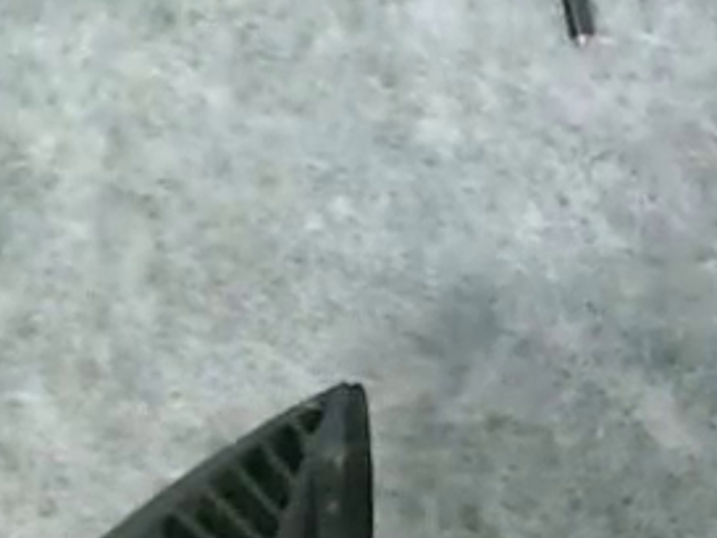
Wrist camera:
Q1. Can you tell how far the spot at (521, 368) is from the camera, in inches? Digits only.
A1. 5.9

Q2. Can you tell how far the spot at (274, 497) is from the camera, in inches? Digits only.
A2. 4.5

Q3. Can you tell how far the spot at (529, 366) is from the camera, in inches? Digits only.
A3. 5.9

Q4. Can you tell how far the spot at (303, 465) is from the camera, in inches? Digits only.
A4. 4.6

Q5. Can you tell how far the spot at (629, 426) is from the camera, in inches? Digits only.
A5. 5.9

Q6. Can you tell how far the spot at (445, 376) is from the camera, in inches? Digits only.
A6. 5.9

